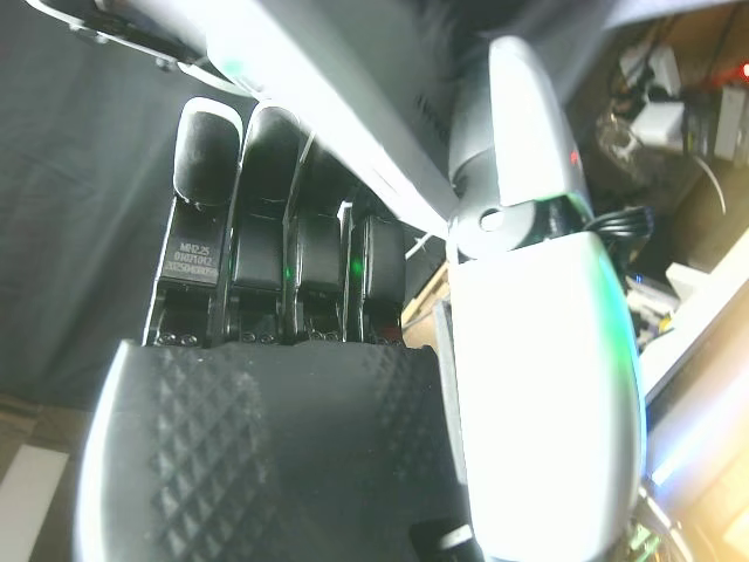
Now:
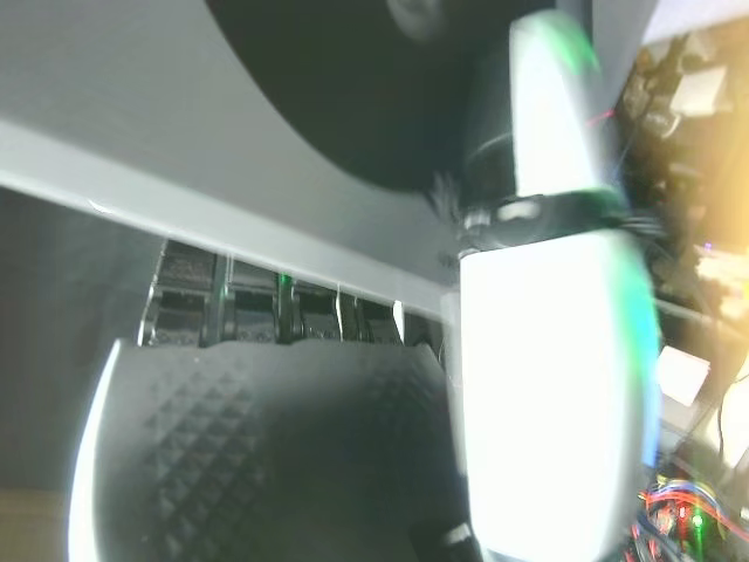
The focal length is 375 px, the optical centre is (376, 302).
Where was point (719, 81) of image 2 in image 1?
[675, 115]
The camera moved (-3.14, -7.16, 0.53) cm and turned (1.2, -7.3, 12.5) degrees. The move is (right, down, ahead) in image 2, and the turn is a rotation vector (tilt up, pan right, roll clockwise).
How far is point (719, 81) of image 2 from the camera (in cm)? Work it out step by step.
Same point in image 1: (675, 115)
Lens distortion: too large to triangulate
Depth by eye ≈ 52.6 cm
